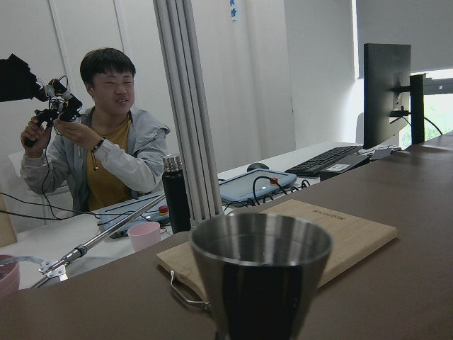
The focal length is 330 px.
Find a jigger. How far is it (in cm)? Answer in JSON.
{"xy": [252, 246], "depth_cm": 13.0}
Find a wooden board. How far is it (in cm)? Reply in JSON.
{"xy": [357, 236], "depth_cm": 52.8}
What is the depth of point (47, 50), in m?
2.149
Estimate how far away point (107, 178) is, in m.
1.379
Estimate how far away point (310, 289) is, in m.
0.096
